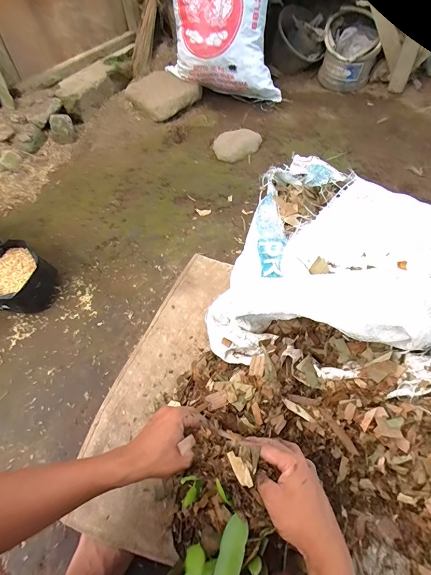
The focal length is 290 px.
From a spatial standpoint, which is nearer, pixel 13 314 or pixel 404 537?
pixel 404 537

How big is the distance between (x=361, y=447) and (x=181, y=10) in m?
1.444

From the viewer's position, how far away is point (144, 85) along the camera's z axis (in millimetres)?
1205

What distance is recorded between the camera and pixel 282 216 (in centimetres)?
65.2

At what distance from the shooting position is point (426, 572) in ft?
1.375

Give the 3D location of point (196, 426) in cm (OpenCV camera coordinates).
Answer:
(-2.9, 20.7, 43.6)

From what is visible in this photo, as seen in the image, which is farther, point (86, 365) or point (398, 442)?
point (86, 365)

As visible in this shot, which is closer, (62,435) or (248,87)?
(62,435)

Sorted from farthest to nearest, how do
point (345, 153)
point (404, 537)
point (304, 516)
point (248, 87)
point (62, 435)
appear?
point (248, 87), point (345, 153), point (62, 435), point (404, 537), point (304, 516)

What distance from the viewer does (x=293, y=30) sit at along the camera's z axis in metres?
1.311

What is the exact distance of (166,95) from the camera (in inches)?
46.59

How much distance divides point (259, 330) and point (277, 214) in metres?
0.266

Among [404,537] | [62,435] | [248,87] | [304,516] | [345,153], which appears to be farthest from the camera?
[248,87]

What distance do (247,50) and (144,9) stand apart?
56.3 cm

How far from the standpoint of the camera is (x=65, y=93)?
106.7 cm

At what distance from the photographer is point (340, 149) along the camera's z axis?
44.02 inches

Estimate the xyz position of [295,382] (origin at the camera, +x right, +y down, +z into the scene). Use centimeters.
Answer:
(14.9, 17.6, 54.4)

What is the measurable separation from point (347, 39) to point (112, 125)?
1.084 m

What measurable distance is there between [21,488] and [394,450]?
1.688 ft

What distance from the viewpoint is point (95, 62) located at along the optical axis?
117.6cm

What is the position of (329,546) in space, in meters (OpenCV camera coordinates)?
(0.117, 0.266, 0.304)

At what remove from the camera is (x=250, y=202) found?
0.957 m

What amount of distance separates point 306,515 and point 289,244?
465 mm
